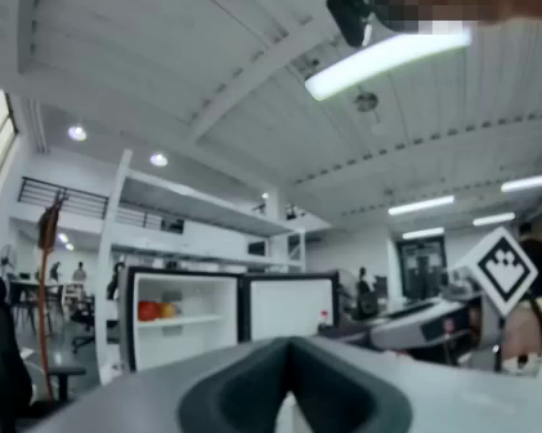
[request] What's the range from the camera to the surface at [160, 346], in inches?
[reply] 24.7 inches
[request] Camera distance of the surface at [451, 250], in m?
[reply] 4.445 meters
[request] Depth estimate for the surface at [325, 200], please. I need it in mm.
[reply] 3920 millimeters
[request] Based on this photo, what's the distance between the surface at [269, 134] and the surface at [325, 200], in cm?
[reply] 210.2 centimeters
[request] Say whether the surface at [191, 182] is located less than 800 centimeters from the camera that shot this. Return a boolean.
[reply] true
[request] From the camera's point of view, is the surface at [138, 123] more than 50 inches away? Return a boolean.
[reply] true
